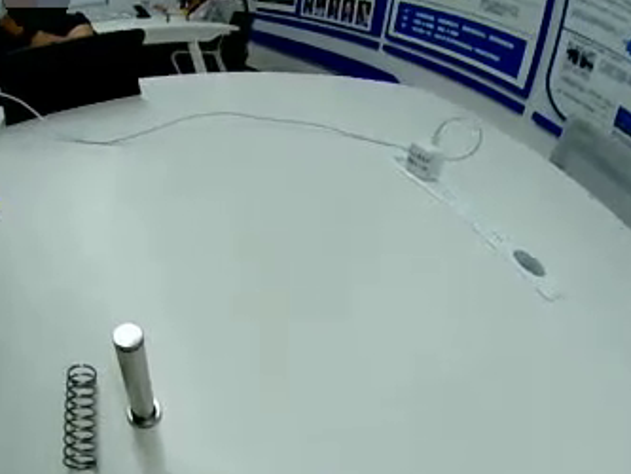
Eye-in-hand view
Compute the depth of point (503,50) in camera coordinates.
around 193.5 centimeters
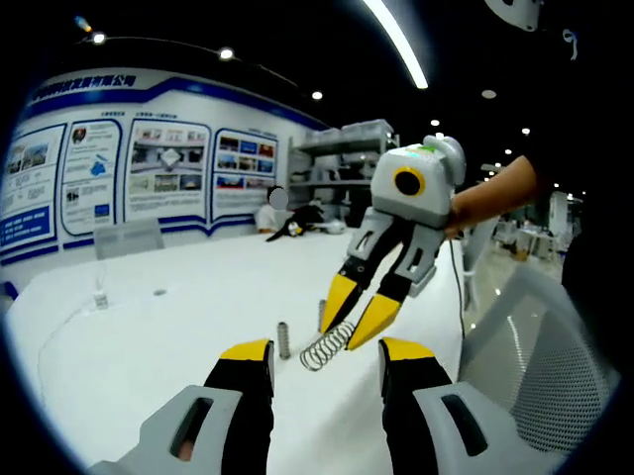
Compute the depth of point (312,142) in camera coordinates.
around 273.0 centimeters
